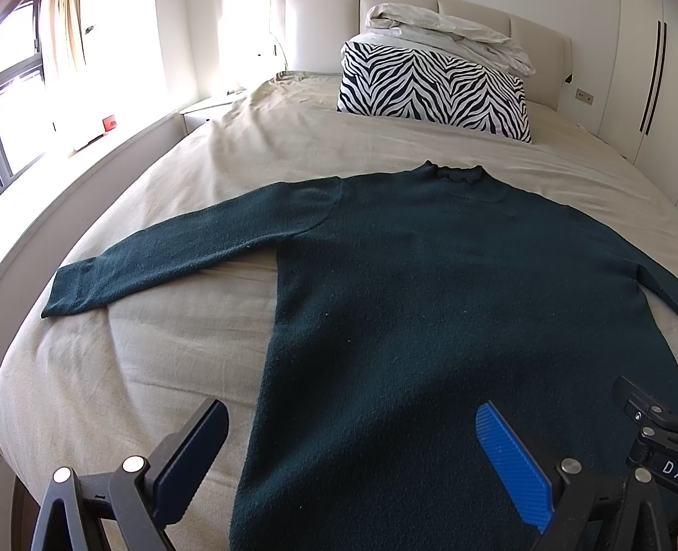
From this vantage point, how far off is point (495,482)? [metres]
0.144 m
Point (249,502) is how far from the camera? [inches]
5.6 in
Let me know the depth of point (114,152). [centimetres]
106.7 cm
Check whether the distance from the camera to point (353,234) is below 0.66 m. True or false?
True
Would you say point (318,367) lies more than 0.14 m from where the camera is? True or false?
True
